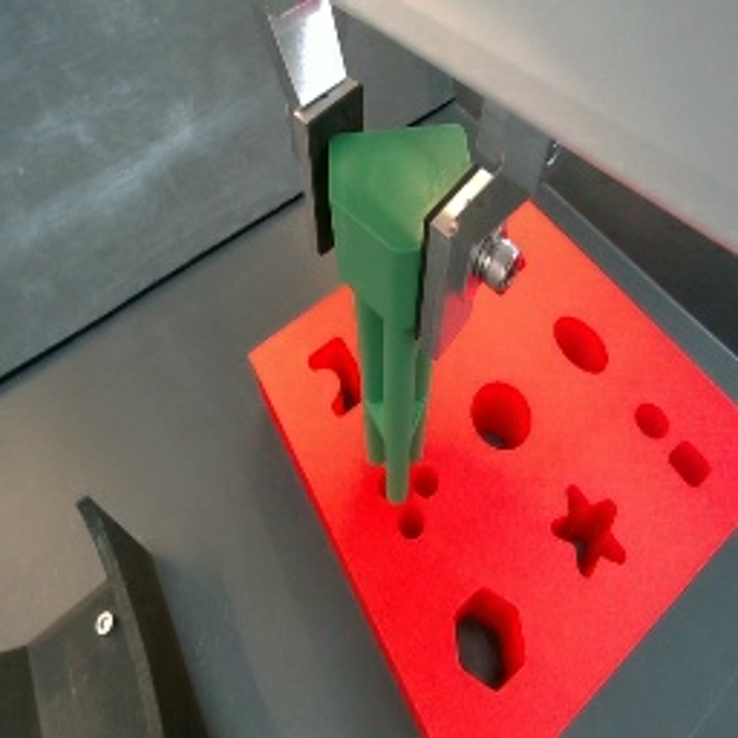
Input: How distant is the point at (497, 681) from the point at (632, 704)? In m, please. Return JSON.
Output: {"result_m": 0.073}
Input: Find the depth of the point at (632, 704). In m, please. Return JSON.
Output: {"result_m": 0.242}
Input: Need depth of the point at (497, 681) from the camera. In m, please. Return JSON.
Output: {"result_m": 0.248}
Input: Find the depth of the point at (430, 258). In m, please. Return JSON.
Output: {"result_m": 0.113}
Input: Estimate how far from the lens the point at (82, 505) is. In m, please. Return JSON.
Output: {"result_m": 0.232}
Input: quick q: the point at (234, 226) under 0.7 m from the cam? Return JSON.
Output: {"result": true}
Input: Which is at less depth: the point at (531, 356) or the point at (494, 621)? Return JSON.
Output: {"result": "point at (494, 621)"}
